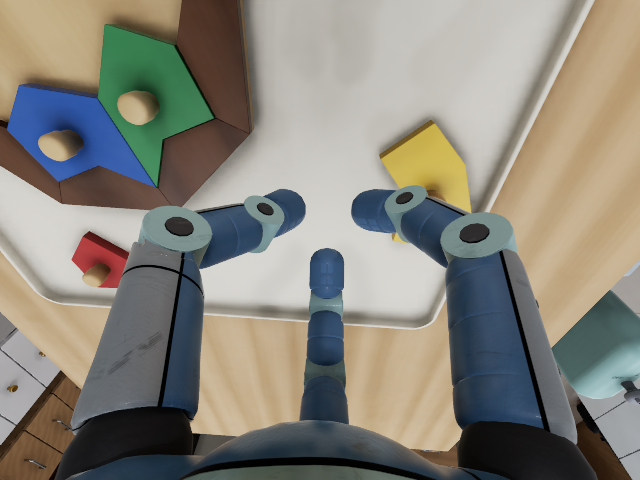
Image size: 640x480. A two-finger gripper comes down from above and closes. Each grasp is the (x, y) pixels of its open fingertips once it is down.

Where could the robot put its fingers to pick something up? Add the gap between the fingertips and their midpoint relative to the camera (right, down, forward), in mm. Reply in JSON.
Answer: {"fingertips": [[117, 65], [169, 136]], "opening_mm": 38, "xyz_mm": [-94, -73, 150]}

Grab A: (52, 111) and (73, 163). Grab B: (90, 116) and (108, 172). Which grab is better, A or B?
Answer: A

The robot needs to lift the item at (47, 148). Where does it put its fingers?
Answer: [[39, 109], [95, 167]]

